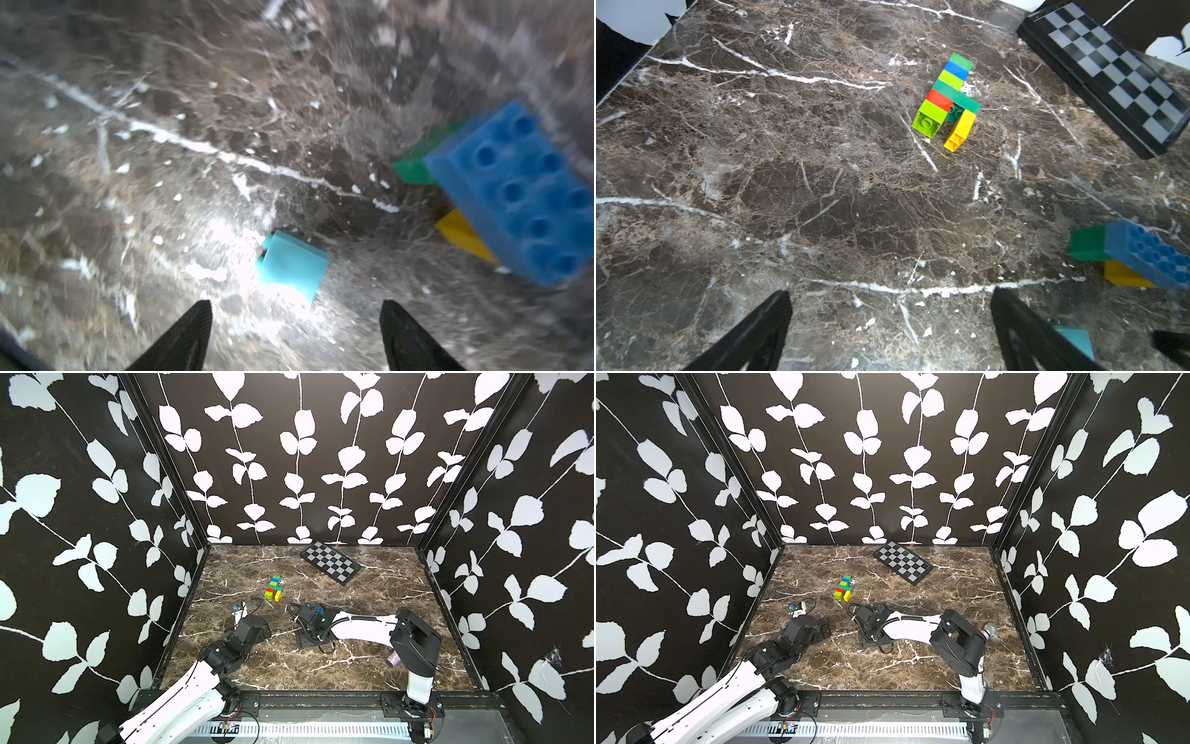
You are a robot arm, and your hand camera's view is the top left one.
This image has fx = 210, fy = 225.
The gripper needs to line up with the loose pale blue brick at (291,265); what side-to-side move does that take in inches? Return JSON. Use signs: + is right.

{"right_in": -0.1}

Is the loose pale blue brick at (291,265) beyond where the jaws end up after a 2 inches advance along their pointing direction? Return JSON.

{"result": false}

